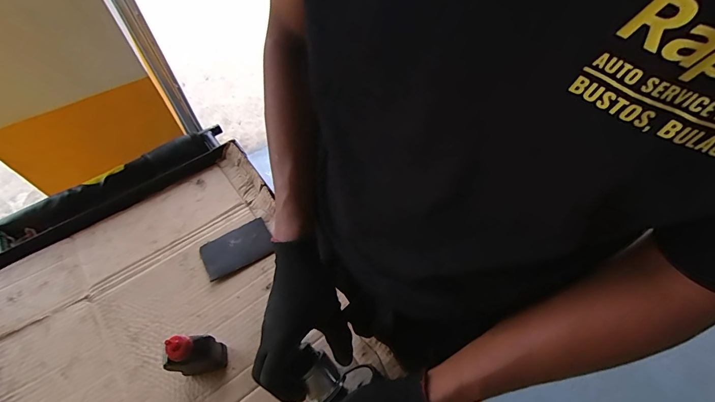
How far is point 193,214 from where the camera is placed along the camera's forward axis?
0.614 meters

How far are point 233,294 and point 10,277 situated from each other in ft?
1.133

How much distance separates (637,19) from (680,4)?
0.043 feet

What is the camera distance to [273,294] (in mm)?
412

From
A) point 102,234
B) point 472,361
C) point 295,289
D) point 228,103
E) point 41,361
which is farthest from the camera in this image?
point 228,103

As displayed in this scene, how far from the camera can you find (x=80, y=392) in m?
0.452

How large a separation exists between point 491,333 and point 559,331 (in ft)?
0.202

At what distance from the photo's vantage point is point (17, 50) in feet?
2.718

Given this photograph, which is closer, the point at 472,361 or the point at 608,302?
the point at 608,302

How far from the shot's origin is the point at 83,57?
41.61 inches

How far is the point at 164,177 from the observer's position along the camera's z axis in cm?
63.6

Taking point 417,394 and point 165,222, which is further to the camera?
point 165,222

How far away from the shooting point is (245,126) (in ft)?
6.220

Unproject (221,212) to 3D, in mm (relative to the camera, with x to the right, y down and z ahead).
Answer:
(-243, 20, 620)

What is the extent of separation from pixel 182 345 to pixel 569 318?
1.303ft

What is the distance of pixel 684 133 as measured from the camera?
165mm

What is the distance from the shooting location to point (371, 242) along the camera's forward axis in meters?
0.346

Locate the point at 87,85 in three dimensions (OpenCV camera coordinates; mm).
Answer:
(-880, -375, 1128)

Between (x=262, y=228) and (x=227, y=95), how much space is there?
1721 mm

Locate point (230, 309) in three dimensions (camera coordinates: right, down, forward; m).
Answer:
(-0.194, 0.166, 0.530)

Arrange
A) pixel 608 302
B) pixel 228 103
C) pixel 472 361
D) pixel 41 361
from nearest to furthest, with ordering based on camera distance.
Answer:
1. pixel 608 302
2. pixel 472 361
3. pixel 41 361
4. pixel 228 103

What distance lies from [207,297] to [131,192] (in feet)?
0.807

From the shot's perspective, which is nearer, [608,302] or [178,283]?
[608,302]
